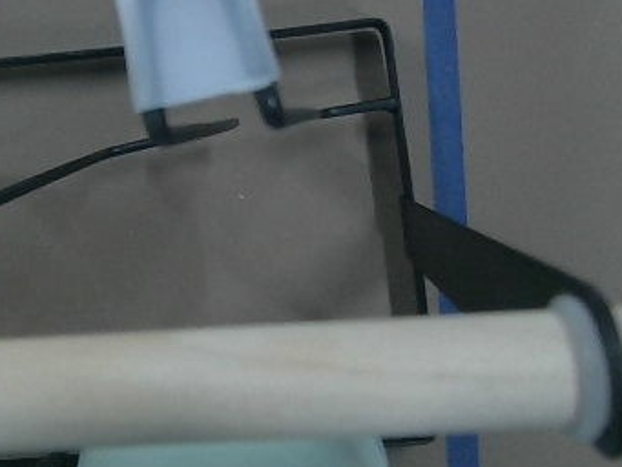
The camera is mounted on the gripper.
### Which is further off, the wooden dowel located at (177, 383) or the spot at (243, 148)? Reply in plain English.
The spot at (243, 148), by depth.

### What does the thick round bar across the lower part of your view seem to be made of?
It seems to be made of pale wood.

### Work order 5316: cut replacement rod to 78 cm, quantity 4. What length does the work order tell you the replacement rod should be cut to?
78 cm

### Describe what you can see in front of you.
A thick pale cylindrical bar crosses the view in front of a black wire frame on a grey surface, with a light blue piece at the top, a pale teal object at the bottom and a strip of blue tape on the right.

